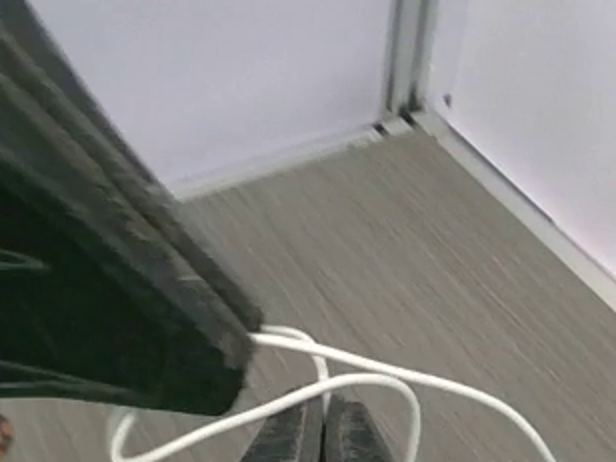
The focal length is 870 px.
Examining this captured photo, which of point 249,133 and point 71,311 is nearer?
point 71,311

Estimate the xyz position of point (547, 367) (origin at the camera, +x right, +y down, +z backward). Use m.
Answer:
(0.150, 0.086, -0.532)

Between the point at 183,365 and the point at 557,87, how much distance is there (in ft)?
1.746

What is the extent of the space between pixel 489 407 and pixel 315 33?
1.130ft

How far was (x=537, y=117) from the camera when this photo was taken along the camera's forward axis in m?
0.643

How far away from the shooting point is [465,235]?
625 millimetres

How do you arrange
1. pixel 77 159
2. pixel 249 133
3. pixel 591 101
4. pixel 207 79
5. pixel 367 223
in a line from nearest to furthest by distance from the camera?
pixel 77 159, pixel 591 101, pixel 367 223, pixel 207 79, pixel 249 133

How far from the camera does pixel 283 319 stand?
1.827 ft

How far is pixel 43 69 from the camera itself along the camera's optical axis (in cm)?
12.3

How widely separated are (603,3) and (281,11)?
242 mm

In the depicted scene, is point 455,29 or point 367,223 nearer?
point 367,223

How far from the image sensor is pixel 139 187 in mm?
129

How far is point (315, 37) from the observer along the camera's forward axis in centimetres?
71.0

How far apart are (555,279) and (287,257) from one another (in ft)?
0.609

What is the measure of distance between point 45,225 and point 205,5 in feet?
1.811

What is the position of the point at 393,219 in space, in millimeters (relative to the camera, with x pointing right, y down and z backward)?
(63, -7, -636)

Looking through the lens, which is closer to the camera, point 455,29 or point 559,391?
point 559,391

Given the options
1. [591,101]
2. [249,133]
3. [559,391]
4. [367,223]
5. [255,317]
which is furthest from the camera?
[249,133]

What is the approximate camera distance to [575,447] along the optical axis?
48.6 centimetres

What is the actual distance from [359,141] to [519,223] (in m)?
0.150

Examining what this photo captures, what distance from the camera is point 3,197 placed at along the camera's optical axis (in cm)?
11.7

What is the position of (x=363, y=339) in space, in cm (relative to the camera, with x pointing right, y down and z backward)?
(3.6, 6.9, -54.6)

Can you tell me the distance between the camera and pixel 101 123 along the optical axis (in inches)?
5.07
